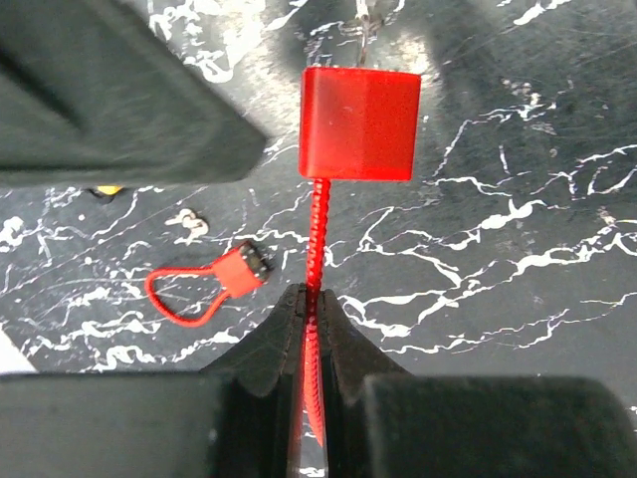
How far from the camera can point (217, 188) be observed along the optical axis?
12.43 inches

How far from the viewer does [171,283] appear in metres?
0.383

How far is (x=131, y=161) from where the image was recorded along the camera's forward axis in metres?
0.086

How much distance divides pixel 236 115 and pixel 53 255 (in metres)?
0.425

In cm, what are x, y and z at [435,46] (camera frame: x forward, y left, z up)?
(22.1, -6.0, 9.9)

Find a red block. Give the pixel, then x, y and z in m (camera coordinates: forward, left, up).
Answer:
(360, 121), at (0.120, -0.012, 0.033)

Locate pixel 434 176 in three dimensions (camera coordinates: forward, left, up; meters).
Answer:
(0.253, -0.068, 0.036)

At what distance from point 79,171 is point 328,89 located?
0.066 m

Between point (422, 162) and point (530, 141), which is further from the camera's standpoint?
point (422, 162)

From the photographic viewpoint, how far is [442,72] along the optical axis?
0.741 ft

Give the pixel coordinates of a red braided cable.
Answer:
[314, 240]

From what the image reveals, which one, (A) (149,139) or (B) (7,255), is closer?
(A) (149,139)

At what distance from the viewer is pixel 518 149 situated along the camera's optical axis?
230 mm

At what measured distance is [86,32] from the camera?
76 mm

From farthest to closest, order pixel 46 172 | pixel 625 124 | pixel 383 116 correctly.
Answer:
pixel 625 124 > pixel 383 116 > pixel 46 172

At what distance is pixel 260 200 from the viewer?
1.004 feet

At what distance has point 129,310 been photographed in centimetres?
42.6

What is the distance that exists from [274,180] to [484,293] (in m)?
0.157

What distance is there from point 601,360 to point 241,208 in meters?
0.259
